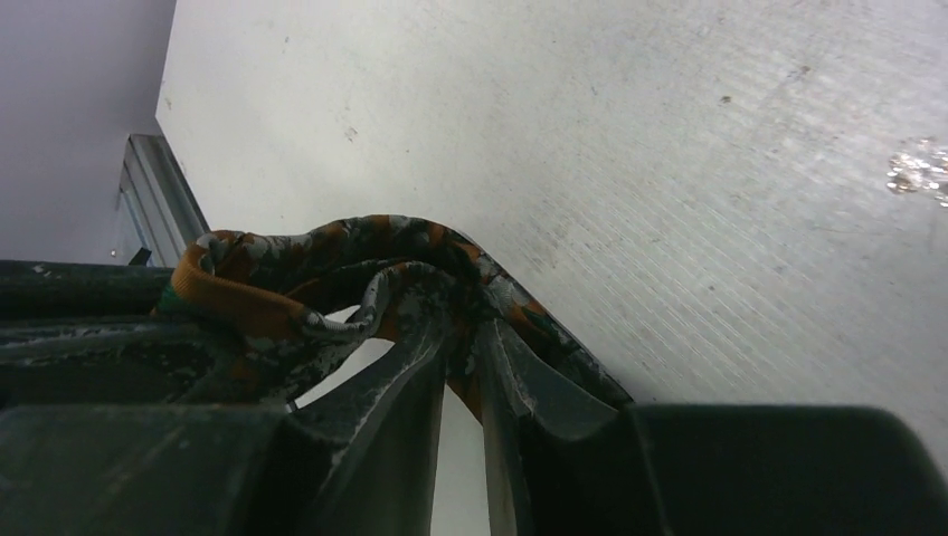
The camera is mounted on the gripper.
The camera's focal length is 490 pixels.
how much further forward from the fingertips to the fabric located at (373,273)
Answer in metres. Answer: About 0.008 m, forward only.
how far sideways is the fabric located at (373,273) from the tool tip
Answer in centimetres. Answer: It comes to 2.5 cm left.
